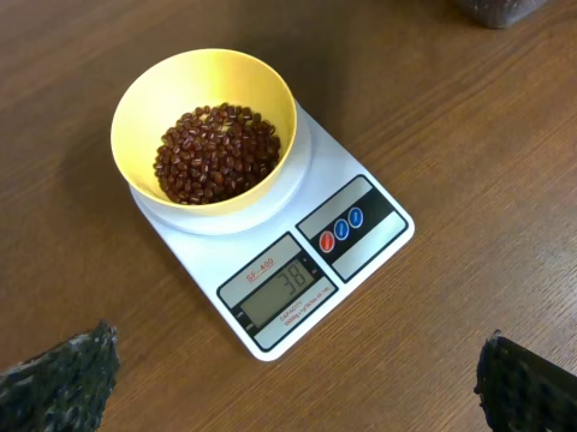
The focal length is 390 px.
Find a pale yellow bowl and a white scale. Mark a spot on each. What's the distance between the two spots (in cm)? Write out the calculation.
Pale yellow bowl: pixel (204, 77), depth ~ 28.4 cm
White scale: pixel (277, 258), depth ~ 28.1 cm
Gap in the image plane ~ 14.2 cm
Depth gap = 28.4 - 28.1 = 0.3 cm
Total distance = sqrt(gap in the image plane**2 + depth gap**2) = sqrt(14.2**2 + 0.3**2) = 14.2 cm
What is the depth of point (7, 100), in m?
0.365
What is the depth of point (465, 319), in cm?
28.4
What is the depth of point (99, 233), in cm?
31.2
